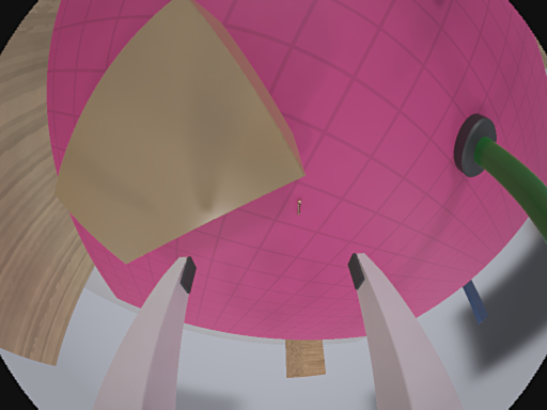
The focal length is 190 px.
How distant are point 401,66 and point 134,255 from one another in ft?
1.056

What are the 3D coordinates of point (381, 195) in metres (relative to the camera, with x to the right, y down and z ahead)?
(0.133, -0.011, 0.213)

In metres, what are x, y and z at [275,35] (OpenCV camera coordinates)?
(0.001, -0.136, 0.114)

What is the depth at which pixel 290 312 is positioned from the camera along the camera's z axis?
435 mm

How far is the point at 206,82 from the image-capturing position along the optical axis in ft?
0.243

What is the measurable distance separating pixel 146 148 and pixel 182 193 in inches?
1.43

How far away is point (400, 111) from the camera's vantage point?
0.148m

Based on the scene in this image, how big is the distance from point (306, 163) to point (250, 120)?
11.1cm

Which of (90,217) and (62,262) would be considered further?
(62,262)

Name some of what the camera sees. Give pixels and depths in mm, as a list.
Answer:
- box [173,137]: 90 mm

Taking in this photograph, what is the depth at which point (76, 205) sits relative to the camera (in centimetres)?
11.8

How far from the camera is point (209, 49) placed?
64mm

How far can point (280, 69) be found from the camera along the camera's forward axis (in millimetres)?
133

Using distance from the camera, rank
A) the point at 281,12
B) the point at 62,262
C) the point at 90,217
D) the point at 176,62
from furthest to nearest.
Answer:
1. the point at 62,262
2. the point at 90,217
3. the point at 281,12
4. the point at 176,62

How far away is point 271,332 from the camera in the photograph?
0.571 meters

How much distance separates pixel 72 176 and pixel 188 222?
120 mm

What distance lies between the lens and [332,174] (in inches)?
7.71

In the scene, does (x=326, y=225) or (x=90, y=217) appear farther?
(x=326, y=225)
